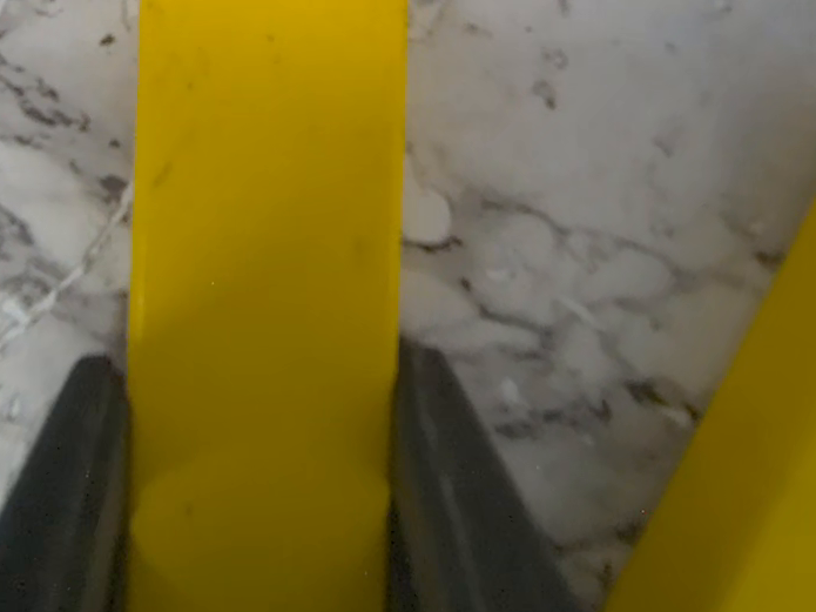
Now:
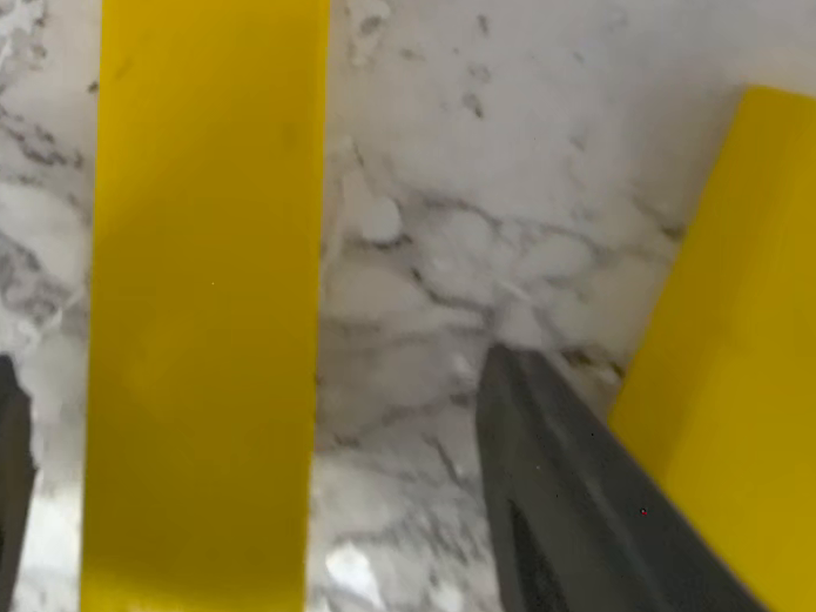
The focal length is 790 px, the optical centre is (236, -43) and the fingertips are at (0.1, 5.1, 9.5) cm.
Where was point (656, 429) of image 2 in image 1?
[743, 482]
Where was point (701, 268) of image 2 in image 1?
[804, 302]
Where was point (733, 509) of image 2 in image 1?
out of view
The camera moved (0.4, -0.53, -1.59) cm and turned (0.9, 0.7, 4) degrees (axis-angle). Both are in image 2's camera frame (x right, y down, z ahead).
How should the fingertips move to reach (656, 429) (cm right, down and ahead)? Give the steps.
Same point in image 1: (743, 482)
Lens distortion: small
With the camera's turn undone = (743, 482) rotated by (-0.9, -0.7, -4) degrees = (770, 459)
Disparity in x = 770 - 656 = 114 px
Pixels from centre = 770 - 236 = 534 px
Depth = (focal length * move right - pixels from centre * move ahead) / disparity = (790 * 0.4 - 534 * (-1.59)) / 114 = (316 - (-849.06)) / 114 = 1165.06 / 114 = 10.2 cm
Right of the camera ≈ 5.4 cm
Down from the camera ≈ 5.7 cm
From the fingertips = (right, down, depth) - fingertips = (5.4, 5.7, 10.2) - (0.1, 5.1, 9.5) = (5.3, 0.6, 0.7) cm
Is that point where the fingertips would close? no
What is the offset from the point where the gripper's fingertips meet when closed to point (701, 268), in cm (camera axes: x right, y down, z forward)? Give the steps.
Same point in image 1: (804, 302)
Lens distortion: small
With the camera's turn undone = (804, 302) rotated by (-0.9, -0.7, -4) degrees = (816, 274)
Disparity in x = 816 - 701 = 115 px
Pixels from centre = 816 - 236 = 580 px
Depth = (focal length * move right - pixels from centre * move ahead) / disparity = (790 * 0.4 - 580 * (-1.59)) / 115 = (316 - (-922.2)) / 115 = 1238.2 / 115 = 10.8 cm
Right of the camera ≈ 6.4 cm
Down from the camera ≈ 4.0 cm
From the fingertips = (right, down, depth) - fingertips = (6.4, 4.0, 10.8) - (0.1, 5.1, 9.5) = (6.3, -1.1, 1.3) cm
Is that point where the fingertips would close? no
